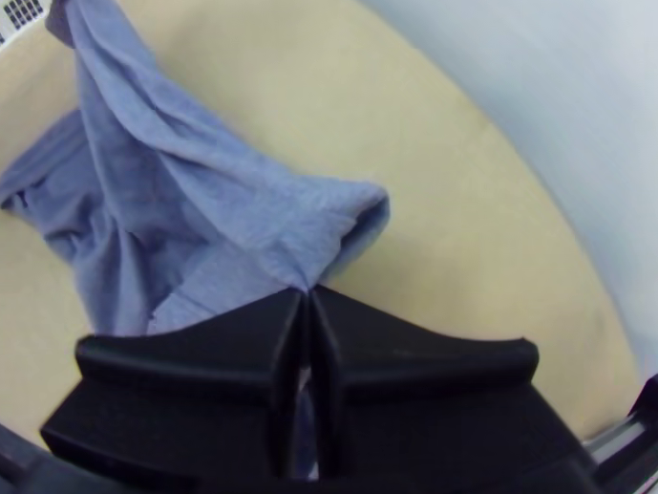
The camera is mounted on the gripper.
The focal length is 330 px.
**Question:** How far back from the lens is point [421, 173]? Answer in mm. A rough figure will do. Leave out the unit.
**Answer:** 306

**Question:** Need the farther of point [88, 247] and point [438, 77] from the camera.
**Answer:** point [438, 77]

**Question:** Check whether the distance from the camera to point [465, 45] is below 630 millimeters.
**Answer:** yes

**Question:** Quick check: how far is point [564, 334] from point [465, 45]? Answer in mm. A rough figure will do. Leave out the unit.
**Answer:** 364

**Question:** Let me know the depth of point [430, 171]. Answer in mm. A rough figure will do. Leave out the unit.
**Answer:** 308

**Question:** Roughly how far is point [430, 171] from point [438, 77] in the actual scene? Answer in mm. A rough figure will do. Leave out the unit.
**Answer:** 134

**Question:** Work out how far point [564, 334] is from the camera's viewpoint. Answer in mm. A rough figure will do. Leave out the unit.
**Answer:** 289

**Question:** Camera distance of point [563, 164]? Answer in mm. A rough figure will do. Leave out the unit.
**Answer:** 325

